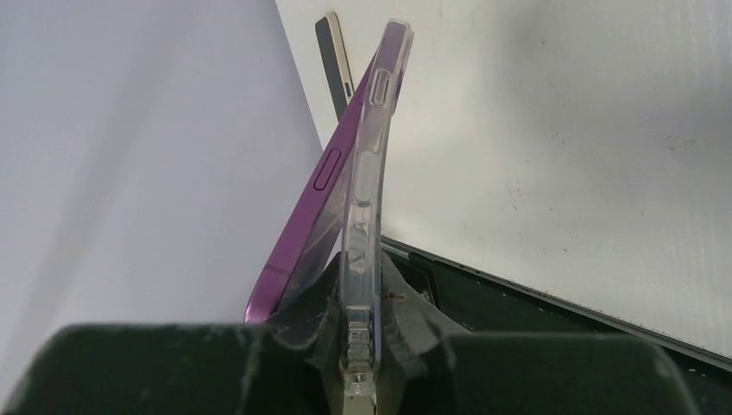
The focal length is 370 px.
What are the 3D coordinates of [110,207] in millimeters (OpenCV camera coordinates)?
(-489, -6, 705)

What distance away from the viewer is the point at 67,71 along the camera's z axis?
2.178 ft

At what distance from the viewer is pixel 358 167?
0.108 metres

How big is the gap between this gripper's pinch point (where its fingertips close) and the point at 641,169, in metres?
0.147

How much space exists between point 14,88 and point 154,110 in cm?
21.6

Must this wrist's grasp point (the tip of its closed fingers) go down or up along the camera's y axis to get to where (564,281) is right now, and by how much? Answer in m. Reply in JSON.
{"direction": "down", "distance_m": 0.031}

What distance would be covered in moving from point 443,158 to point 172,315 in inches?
26.54

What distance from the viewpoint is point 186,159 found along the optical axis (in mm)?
740

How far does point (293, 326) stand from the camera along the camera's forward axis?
0.075 metres

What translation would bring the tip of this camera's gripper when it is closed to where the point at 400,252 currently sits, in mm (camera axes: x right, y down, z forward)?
(52, 44, 405)

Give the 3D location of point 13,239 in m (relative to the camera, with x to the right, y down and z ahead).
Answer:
(-0.634, 0.050, 0.661)

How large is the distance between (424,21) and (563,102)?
0.151 meters

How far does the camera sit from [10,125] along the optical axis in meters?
0.646

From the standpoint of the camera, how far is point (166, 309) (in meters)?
0.752

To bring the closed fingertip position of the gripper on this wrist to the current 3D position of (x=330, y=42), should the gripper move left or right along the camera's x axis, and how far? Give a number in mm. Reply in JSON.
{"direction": "left", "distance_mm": 47}

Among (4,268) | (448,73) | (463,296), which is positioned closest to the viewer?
(448,73)

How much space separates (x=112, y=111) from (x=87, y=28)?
0.481ft

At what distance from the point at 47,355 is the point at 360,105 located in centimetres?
10.6

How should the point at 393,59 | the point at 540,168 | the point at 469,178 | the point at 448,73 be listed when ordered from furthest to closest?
the point at 469,178 → the point at 448,73 → the point at 540,168 → the point at 393,59

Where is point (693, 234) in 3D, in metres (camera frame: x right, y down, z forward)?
(0.153, 0.011, 0.172)

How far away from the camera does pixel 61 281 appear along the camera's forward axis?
2.259 feet

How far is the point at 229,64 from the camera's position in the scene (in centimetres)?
74.8

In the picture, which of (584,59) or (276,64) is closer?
(584,59)

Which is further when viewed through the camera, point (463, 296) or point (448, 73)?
point (463, 296)

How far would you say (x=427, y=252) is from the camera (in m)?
0.461

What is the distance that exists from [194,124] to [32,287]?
41.8 centimetres

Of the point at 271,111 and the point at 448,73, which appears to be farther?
the point at 271,111
